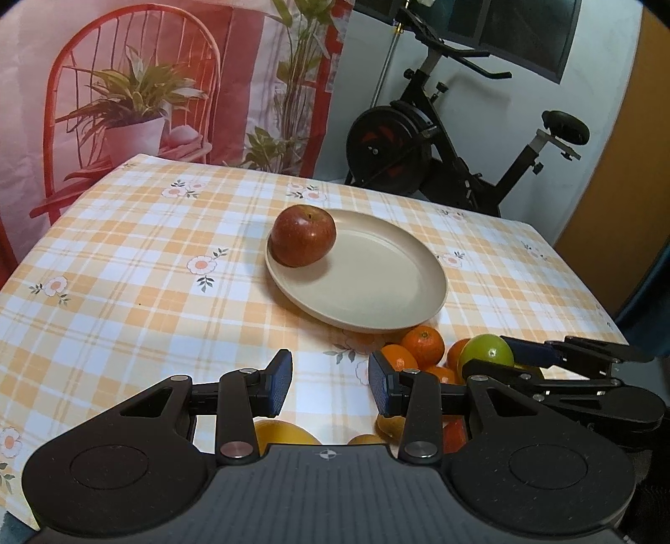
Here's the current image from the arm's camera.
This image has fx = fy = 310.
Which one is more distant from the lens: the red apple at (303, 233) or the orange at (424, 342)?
the red apple
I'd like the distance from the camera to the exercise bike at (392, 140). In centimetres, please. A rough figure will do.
approx. 132 centimetres
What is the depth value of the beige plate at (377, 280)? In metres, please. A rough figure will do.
approx. 0.34 metres
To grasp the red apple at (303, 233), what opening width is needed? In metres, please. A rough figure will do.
approx. 0.07 metres
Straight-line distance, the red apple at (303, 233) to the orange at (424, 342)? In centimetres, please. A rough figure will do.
approx. 15 centimetres
